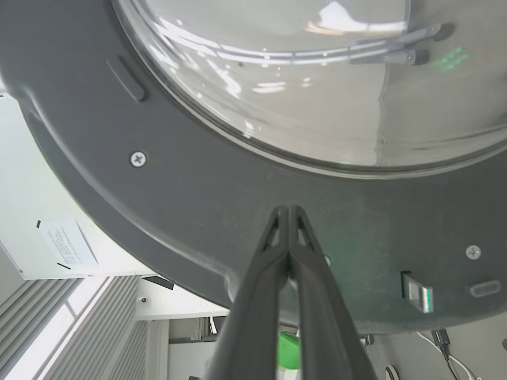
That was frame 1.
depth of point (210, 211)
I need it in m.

0.133

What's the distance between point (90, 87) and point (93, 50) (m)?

0.021

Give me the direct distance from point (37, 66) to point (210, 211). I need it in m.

0.120

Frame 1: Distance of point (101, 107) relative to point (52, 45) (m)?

0.046

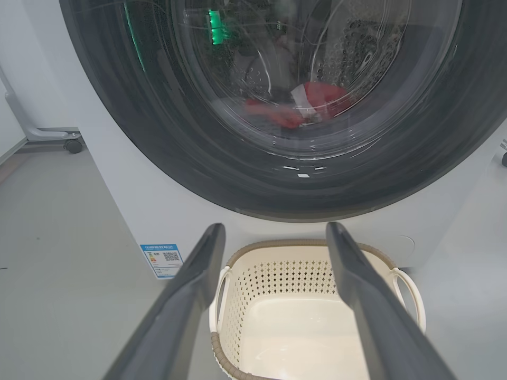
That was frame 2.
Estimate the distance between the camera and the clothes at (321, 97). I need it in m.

0.369

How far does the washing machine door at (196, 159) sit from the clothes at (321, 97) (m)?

0.200

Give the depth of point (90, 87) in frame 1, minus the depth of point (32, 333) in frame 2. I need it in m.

-0.327

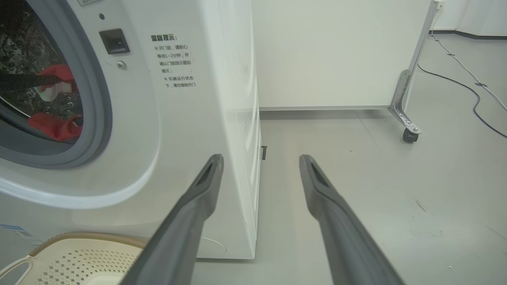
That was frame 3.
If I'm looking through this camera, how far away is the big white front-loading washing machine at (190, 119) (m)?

0.188

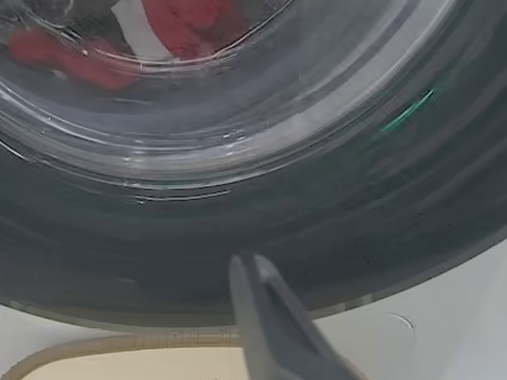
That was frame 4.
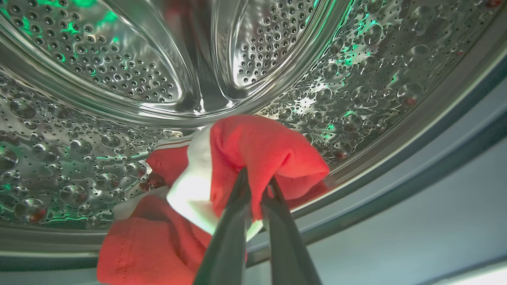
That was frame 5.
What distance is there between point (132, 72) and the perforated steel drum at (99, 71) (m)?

0.039

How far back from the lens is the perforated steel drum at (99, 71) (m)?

0.254

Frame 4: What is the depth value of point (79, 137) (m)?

0.340

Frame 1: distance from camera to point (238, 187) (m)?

0.135

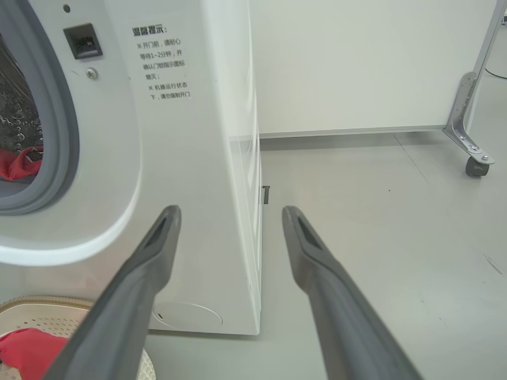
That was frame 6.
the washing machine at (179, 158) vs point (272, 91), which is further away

point (272, 91)

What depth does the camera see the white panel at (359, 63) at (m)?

0.668

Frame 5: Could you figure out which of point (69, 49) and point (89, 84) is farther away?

point (89, 84)

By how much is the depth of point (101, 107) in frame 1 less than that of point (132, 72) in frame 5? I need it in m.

0.138

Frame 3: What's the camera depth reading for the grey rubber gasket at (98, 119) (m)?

0.211

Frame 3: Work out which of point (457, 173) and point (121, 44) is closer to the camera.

point (121, 44)

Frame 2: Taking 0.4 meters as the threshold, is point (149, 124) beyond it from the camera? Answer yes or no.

no

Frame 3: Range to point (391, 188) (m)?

0.540

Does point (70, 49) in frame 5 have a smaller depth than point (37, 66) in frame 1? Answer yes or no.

no

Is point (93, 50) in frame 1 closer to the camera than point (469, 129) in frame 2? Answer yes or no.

yes

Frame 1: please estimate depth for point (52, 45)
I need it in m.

0.142

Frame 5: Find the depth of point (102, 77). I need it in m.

0.259

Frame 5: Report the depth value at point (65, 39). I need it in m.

0.214

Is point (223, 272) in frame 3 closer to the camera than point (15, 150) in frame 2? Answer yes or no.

yes

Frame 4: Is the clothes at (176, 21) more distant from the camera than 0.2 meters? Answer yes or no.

yes

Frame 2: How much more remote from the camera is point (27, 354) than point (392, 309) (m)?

0.376

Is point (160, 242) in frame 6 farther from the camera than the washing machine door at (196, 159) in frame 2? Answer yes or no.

no

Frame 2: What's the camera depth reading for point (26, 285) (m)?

0.547

